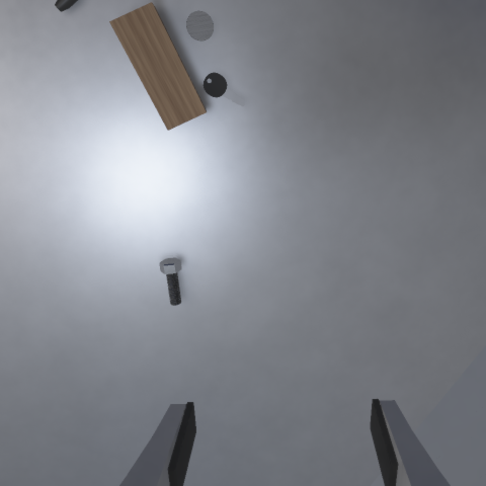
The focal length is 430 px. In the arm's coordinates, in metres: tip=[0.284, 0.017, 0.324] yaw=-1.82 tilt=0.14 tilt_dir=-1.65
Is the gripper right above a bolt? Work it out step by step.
Bolt: pixel (172, 278)
Going straight down, the gripper lands at: (239, 200)
Gap right in the image: about -0.072 m
Gap up in the image: about -0.077 m
Image right, in the arm's axes = (cos(yaw), sin(yaw)) = (cos(-1.82), sin(-1.82)) = (-0.247, -0.969)
Image up, in the arm's axes = (-sin(yaw), cos(yaw)) = (0.969, -0.247)
Move = gap right * image right + gap up * image up = -0.072 * (-0.247, -0.969) + (-0.077) * (0.969, -0.247) = (-0.057, 0.089) m
Target = tip + move = (0.284, 0.017) + (-0.057, 0.089) = (0.227, 0.106) m
Distance to move = sqrt((-0.057)^2 + 0.089^2) = 0.106 m
Lined up (within 0.02 m)? 0.106 >= 0.02, so no
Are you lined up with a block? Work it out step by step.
Block: pixel (158, 65)
Going straight down, the gripper lands at: (239, 200)
Gap right in the image: about -0.065 m
Gap up in the image: about 0.126 m
Image right, in the arm's axes = (cos(yaw), sin(yaw)) = (cos(-1.82), sin(-1.82)) = (-0.247, -0.969)
Image up, in the arm's axes = (-sin(yaw), cos(yaw)) = (0.969, -0.247)
Move = gap right * image right + gap up * image up = -0.065 * (-0.247, -0.969) + 0.126 * (0.969, -0.247) = (0.138, 0.032) m
Target = tip + move = (0.284, 0.017) + (0.138, 0.032) = (0.422, 0.049) m
Distance to move = sqrt(0.138^2 + 0.032^2) = 0.142 m
Lined up (within 0.02 m)? 0.142 >= 0.02, so no
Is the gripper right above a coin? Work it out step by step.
Coin: pixel (199, 25)
Going straight down, the gripper lands at: (239, 200)
Gap right in the image: about -0.029 m
Gap up in the image: about 0.161 m
Image right, in the arm's axes = (cos(yaw), sin(yaw)) = (cos(-1.82), sin(-1.82)) = (-0.247, -0.969)
Image up, in the arm's axes = (-sin(yaw), cos(yaw)) = (0.969, -0.247)
Move = gap right * image right + gap up * image up = -0.029 * (-0.247, -0.969) + 0.161 * (0.969, -0.247) = (0.163, -0.012) m
Target = tip + move = (0.284, 0.017) + (0.163, -0.012) = (0.447, 0.005) m
Distance to move = sqrt(0.163^2 + (-0.012)^2) = 0.163 m
Lined up (within 0.02 m)? 0.163 >= 0.02, so no
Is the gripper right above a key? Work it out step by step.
Key: pixel (220, 88)
Going straight down, the gripper lands at: (239, 200)
Gap right in the image: about -0.013 m
Gap up in the image: about 0.108 m
Image right, in the arm's axes = (cos(yaw), sin(yaw)) = (cos(-1.82), sin(-1.82)) = (-0.247, -0.969)
Image up, in the arm's axes = (-sin(yaw), cos(yaw)) = (0.969, -0.247)
Move = gap right * image right + gap up * image up = -0.013 * (-0.247, -0.969) + 0.108 * (0.969, -0.247) = (0.108, -0.014) m
Target = tip + move = (0.284, 0.017) + (0.108, -0.014) = (0.392, 0.003) m
Distance to move = sqrt(0.108^2 + (-0.014)^2) = 0.109 m
Lined up (within 0.02 m)? 0.109 >= 0.02, so no
